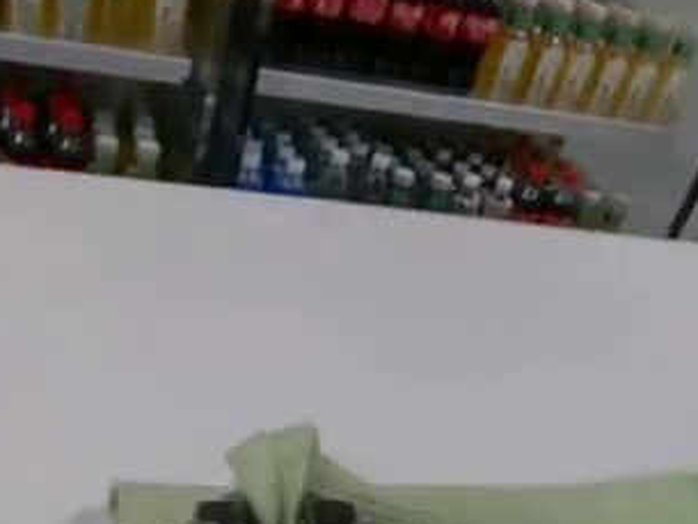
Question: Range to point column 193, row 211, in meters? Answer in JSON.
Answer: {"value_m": 0.513}

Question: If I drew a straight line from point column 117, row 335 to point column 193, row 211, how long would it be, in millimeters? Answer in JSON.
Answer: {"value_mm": 165}

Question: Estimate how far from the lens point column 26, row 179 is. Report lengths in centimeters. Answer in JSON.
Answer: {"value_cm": 48.6}

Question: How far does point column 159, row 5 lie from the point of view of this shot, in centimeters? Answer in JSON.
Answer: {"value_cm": 116.2}

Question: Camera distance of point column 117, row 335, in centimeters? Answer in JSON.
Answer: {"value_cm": 36.4}

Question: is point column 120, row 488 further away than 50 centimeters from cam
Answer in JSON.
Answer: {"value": false}

